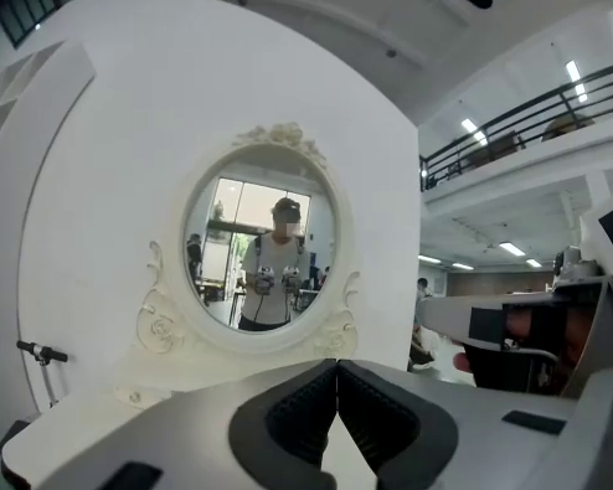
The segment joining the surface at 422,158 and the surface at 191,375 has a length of 168 inches.
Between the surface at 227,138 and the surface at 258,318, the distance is 22 inches.
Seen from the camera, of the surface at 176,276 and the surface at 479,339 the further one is the surface at 176,276.
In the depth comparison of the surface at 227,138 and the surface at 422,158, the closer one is the surface at 227,138.
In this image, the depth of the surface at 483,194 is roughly 71 inches.
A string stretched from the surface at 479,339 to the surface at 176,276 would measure 23 inches.
